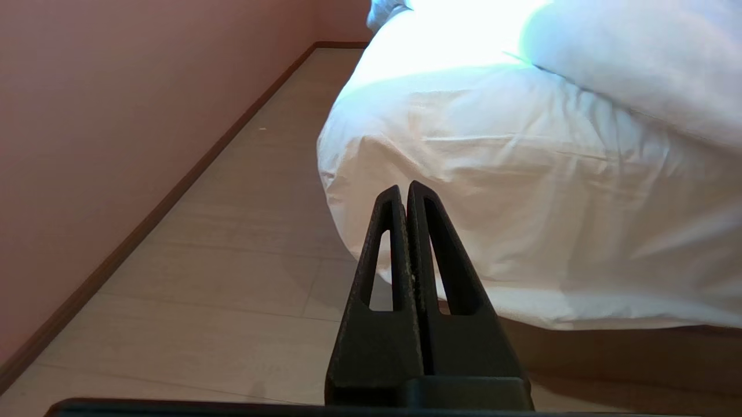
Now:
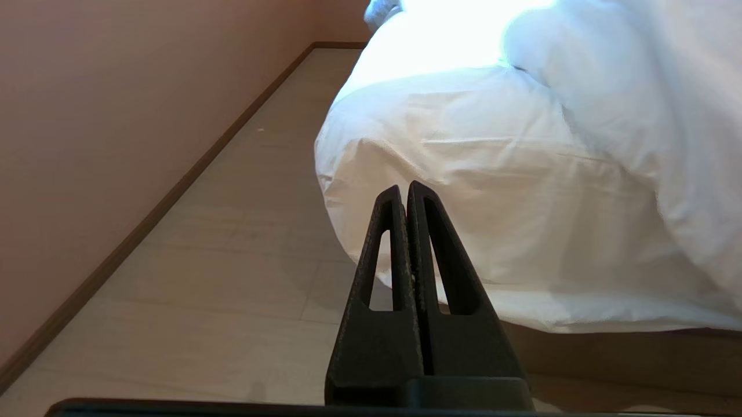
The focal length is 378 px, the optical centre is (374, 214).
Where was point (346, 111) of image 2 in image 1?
[348, 109]
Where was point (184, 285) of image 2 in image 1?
[187, 282]
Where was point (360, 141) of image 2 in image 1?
[363, 139]
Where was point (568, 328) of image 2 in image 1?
[567, 324]
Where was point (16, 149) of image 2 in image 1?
[21, 146]
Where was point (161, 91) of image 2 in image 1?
[164, 90]
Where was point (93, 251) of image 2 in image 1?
[96, 248]
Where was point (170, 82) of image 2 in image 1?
[173, 81]
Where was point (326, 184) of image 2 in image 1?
[328, 181]
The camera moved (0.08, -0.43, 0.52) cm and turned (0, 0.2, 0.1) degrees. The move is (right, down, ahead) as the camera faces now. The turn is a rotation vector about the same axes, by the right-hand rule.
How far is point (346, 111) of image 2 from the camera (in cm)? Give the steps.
In image 1: (348, 109)
Lens distortion: small
With the camera's turn undone = (348, 109) rotated by (0, -0.2, -0.1) degrees = (346, 109)
Shift in y = 109 - 111 = -2 px, too small to triangulate
Estimated depth ≈ 48.7 cm
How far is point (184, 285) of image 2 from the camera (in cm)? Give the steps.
In image 1: (187, 282)
Lens distortion: small
With the camera's turn undone = (187, 282) rotated by (0, -0.2, -0.1) degrees = (185, 282)
Shift in y = 282 - 285 = -3 px, too small to triangulate
Estimated depth ≈ 92.2 cm
